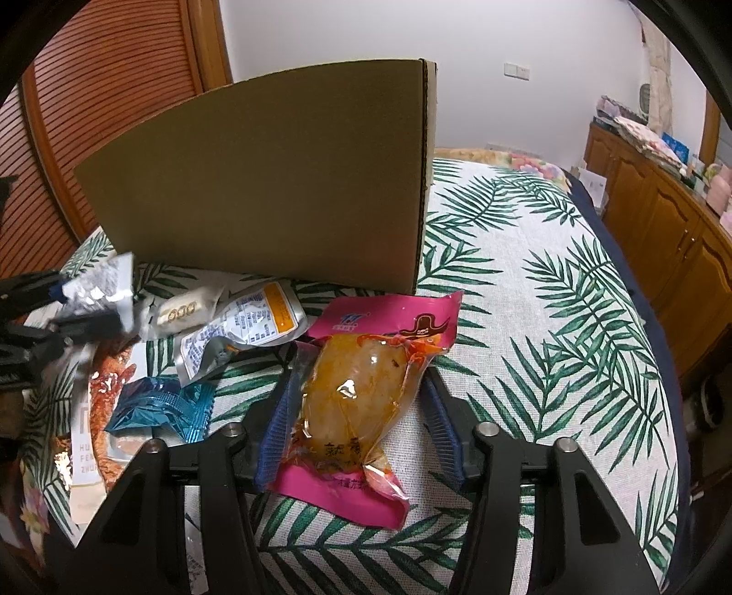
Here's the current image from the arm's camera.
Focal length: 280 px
- Point to a leaf-print cloth, then give the depth in millimeters. Answer "n/a" if you can't see it.
- (526, 298), 154 mm
- How far does the camera sit from the point at (397, 467)?
- 101 mm
- So how far away from us is the point at (274, 116) in this picture?
- 94 mm
- At which pixel can you see a blue foil wrapper, and how far away, in millimeters? Answer "n/a" if you can't see it.
- (160, 403), 104 mm
- What is the depth value of the silver-and-orange sachet? Answer "n/a" if you can't see it.
- 135 mm
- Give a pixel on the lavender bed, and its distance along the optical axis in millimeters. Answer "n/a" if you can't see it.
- n/a
